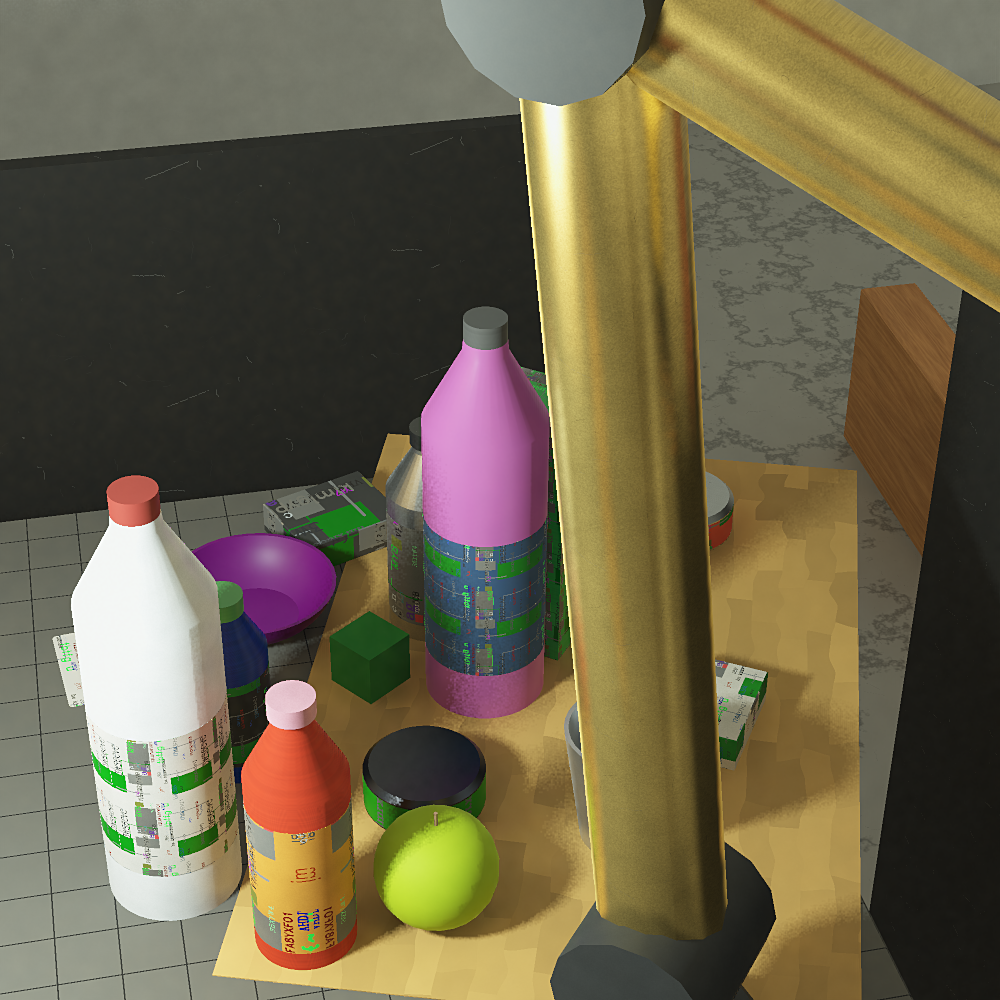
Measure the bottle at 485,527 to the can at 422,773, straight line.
0.17 metres
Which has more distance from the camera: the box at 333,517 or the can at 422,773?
The box
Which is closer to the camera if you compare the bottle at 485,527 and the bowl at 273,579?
The bottle
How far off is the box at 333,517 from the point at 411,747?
0.29 metres
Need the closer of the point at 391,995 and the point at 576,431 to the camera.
The point at 576,431
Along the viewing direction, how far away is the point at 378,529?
1.70 metres
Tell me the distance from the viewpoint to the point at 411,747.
1.46 metres
